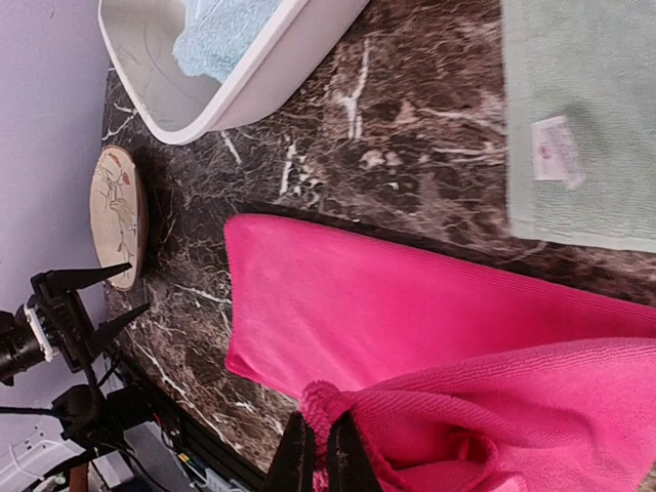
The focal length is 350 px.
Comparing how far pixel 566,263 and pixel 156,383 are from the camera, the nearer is pixel 566,263.
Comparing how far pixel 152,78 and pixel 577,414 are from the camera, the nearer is pixel 577,414.
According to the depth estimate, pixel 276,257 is 26.3 cm from the camera.
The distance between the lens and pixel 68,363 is 26.1 cm.
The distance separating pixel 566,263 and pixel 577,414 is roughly 8.4 cm.
